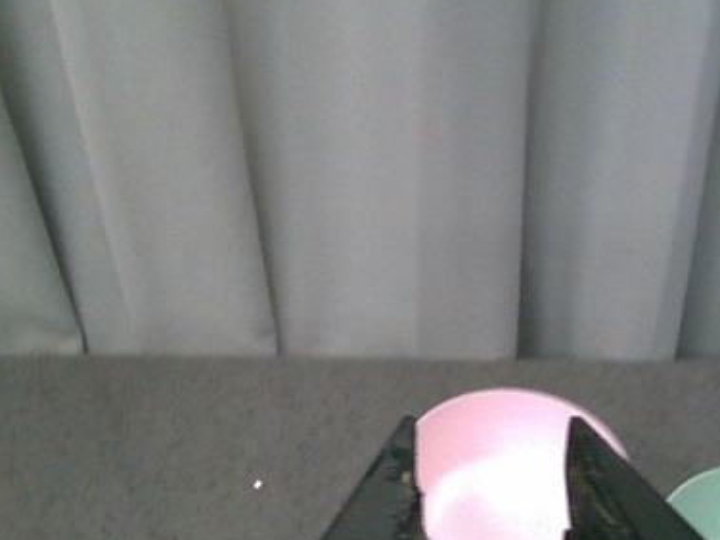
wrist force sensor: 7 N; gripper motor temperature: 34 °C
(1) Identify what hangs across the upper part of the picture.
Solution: It is a light grey curtain with vertical folds.
(2) How far away from the viewer does the point at (405,115) sit? [inches] A rough figure will do. Format: JSON
Solution: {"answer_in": 17}
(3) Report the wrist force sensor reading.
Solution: 7 N
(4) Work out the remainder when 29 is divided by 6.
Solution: The remainder is 5
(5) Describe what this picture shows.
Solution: Two dark gripper fingers are in front of a round pink container on a dark grey surface, with part of a green round item at the right edge and a grey curtain behind.
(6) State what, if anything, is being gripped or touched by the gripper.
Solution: Nothing clearly held; the pink container is between or behind the fingers
